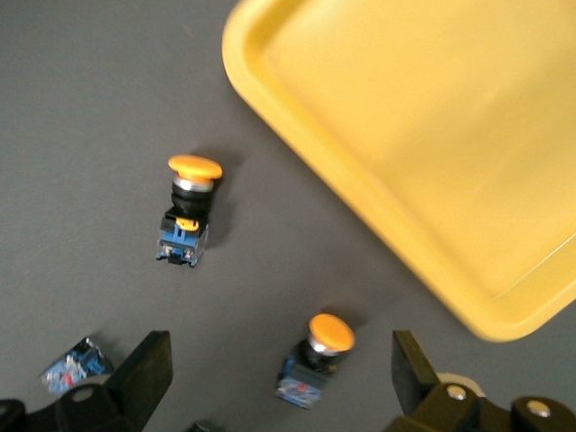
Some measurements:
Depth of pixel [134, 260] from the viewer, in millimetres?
322 mm
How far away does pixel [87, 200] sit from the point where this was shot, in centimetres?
30.8 cm
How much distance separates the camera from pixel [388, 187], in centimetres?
30.3 cm
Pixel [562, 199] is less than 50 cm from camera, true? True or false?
True
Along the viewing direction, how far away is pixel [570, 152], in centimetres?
29.4 cm
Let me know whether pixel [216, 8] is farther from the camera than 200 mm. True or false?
True
